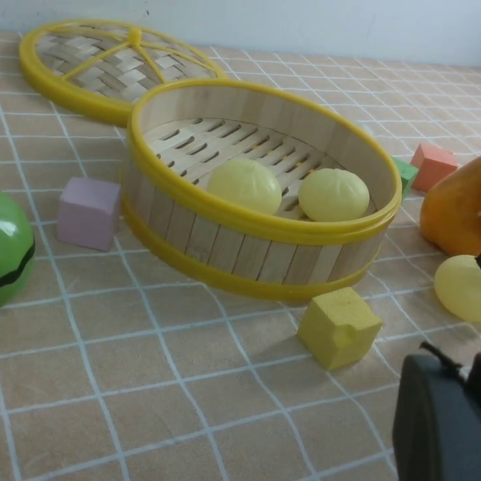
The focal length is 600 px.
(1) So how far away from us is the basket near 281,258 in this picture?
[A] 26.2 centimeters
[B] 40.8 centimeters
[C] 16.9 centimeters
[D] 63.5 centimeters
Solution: B
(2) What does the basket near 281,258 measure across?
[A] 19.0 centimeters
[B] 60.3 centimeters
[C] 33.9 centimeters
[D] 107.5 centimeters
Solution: A
